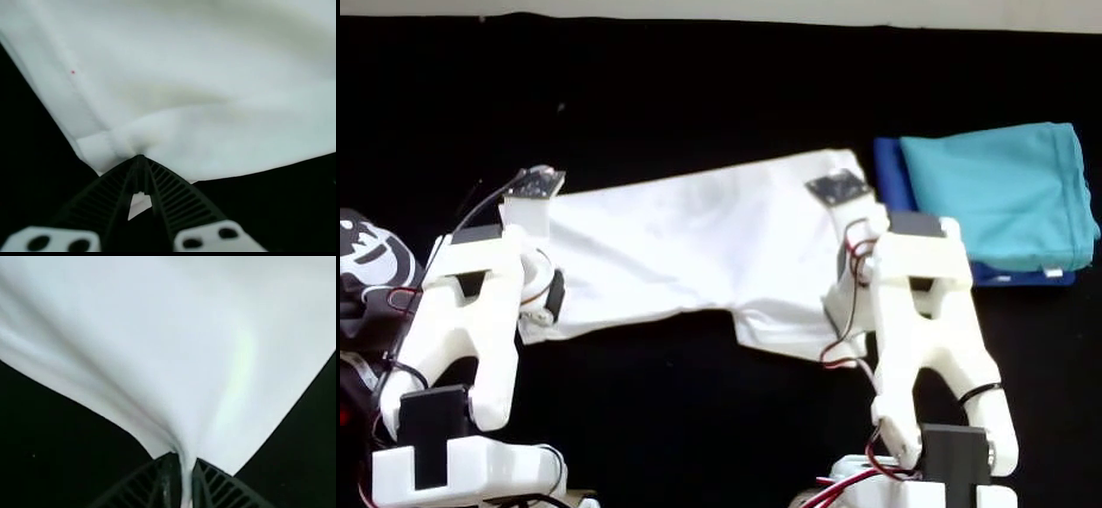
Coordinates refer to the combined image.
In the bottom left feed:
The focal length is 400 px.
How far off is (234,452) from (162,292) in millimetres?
64

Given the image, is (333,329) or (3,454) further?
(3,454)

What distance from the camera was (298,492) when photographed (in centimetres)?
17.0

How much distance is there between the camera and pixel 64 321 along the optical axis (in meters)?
0.134

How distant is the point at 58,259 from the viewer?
0.433 ft

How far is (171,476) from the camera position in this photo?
12.0cm

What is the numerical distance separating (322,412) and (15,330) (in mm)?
118

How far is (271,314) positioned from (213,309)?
2.1 cm

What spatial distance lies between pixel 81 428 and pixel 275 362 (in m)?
0.083

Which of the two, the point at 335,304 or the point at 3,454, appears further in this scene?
the point at 3,454

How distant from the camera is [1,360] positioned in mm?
160

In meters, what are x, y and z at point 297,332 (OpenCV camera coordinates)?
(0.046, -0.017, 0.139)

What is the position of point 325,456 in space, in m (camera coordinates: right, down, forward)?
(0.066, 0.031, 0.162)

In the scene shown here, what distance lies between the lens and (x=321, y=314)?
0.136 meters

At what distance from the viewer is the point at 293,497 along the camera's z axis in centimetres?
17.1

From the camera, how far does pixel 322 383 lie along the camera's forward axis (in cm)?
14.8
